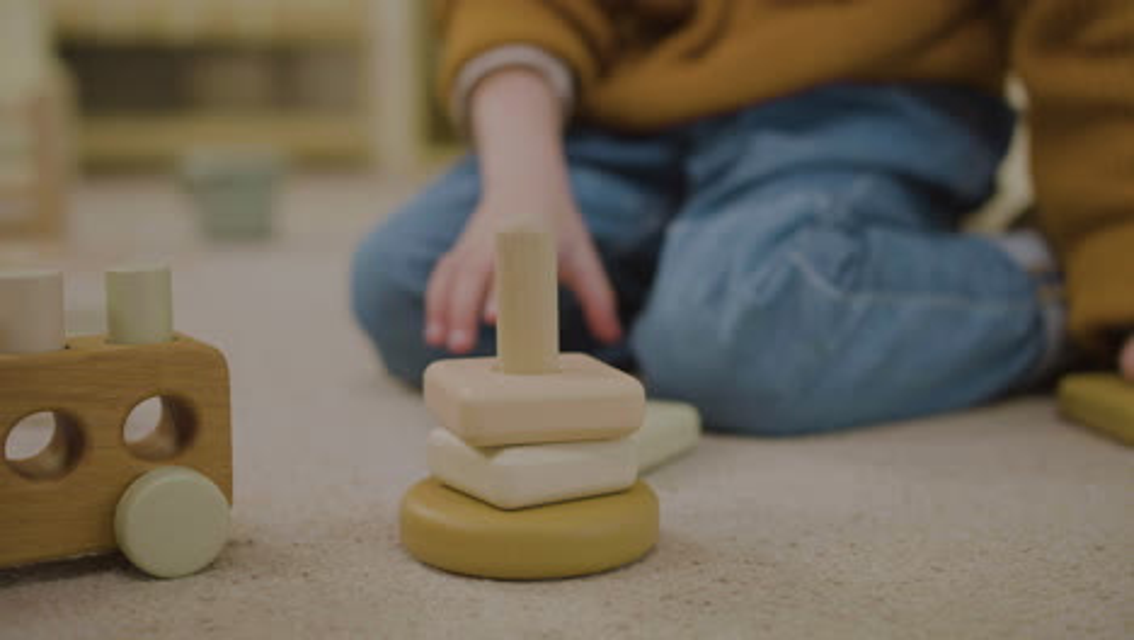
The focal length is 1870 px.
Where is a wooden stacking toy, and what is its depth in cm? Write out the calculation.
Location: (531, 447)
Opposite edges: (527, 226), (531, 578)
Size in pixels = sqrt((531 - 527)**2 + (578 - 226)**2) = 352 px
Physical size ~ 14.1 cm
Depth = focal length * physical size / size in pixels = 1870 * 14.1 / 352 = 74.9 cm
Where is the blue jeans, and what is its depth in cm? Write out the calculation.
Location: (771, 260)
Opposite edges: (354, 260), (1018, 265)
Size in pixels = sqrt((1018 - 354)**2 + (265 - 260)**2) = 664 px
Physical size ~ 36.7 cm
Depth = focal length * physical size / size in pixels = 1870 * 36.7 / 664 = 103.4 cm
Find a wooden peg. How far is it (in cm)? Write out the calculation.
Location: (527, 301)
Opposite edges: (524, 226), (529, 374)
Size in pixels = sqrt((529 - 524)**2 + (374 - 226)**2) = 148 px
Physical size ~ 6.1 cm
Depth = focal length * physical size / size in pixels = 1870 * 6.1 / 148 = 77.1 cm
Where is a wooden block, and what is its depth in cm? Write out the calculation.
Location: (527, 534)
Opposite edges: (403, 532), (655, 534)
Size in pixels = sqrt((655 - 403)**2 + (534 - 532)**2) = 252 px
Physical size ~ 10.1 cm
Depth = focal length * physical size / size in pixels = 1870 * 10.1 / 252 = 74.9 cm
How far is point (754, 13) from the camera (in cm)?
111.5
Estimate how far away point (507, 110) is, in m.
1.055
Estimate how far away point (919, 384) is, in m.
1.006
